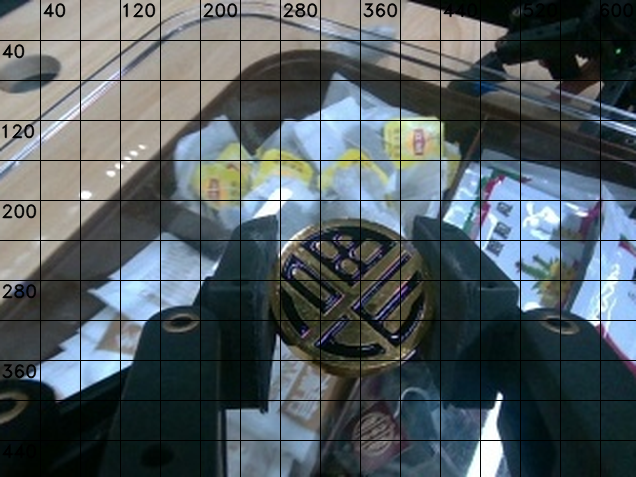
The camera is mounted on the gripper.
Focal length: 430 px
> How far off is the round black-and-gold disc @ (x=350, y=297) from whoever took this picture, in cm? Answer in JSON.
{"estimate_cm": 9.1}
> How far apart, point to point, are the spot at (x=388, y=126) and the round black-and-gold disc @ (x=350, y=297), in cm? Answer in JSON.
{"estimate_cm": 17.2}
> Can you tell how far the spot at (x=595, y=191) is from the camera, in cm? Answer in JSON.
{"estimate_cm": 22.3}
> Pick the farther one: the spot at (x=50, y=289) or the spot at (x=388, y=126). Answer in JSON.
{"estimate": "spot at (x=388, y=126)"}
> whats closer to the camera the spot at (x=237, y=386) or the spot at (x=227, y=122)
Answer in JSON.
{"estimate": "spot at (x=237, y=386)"}
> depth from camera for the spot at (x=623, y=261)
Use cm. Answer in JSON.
{"estimate_cm": 17.9}
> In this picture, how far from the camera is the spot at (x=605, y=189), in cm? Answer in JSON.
{"estimate_cm": 19.8}
